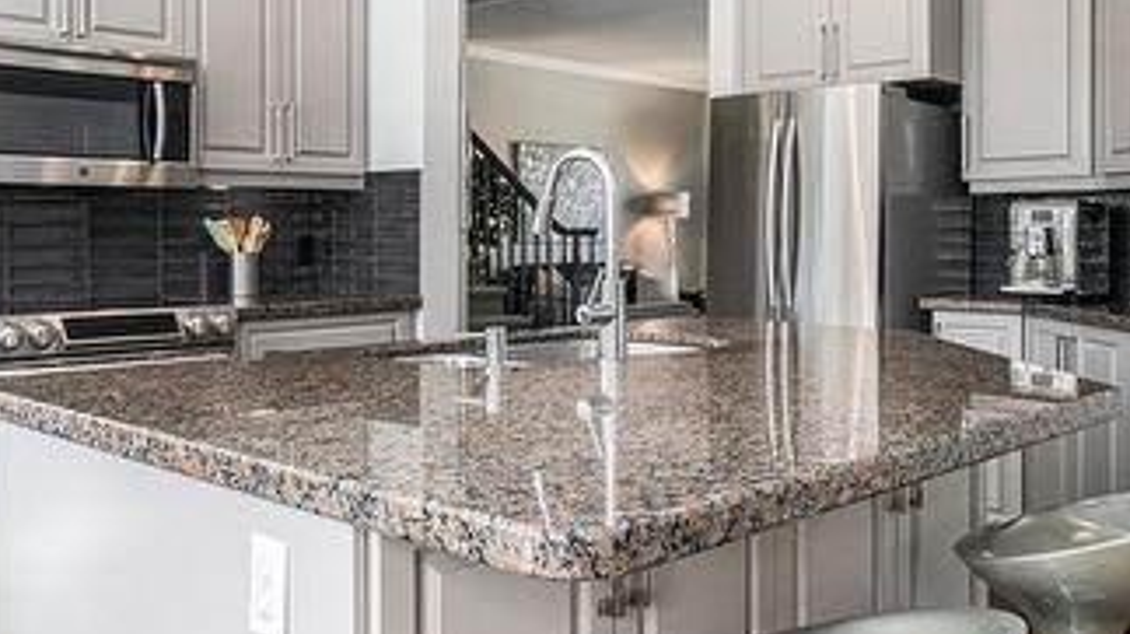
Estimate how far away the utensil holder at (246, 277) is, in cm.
410.2
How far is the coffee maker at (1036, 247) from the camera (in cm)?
426.6
